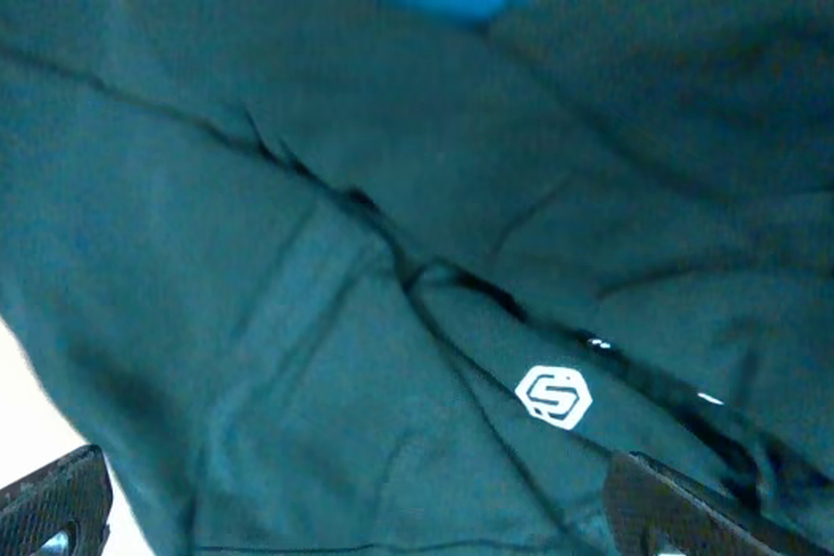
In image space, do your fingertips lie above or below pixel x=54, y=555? The fingertips appear above pixel x=54, y=555 in the 2D image.
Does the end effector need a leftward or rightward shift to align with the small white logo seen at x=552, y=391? Easy: right.
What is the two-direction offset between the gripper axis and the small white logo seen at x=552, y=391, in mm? You'd move 61 mm right and 33 mm down.
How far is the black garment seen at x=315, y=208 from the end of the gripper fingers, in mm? The black garment seen at x=315, y=208 is 134 mm away.
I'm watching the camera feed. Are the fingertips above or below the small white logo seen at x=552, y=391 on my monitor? The fingertips appear below the small white logo seen at x=552, y=391 in the picture.
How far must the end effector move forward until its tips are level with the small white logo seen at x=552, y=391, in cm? 7.0 cm from the fingertips.
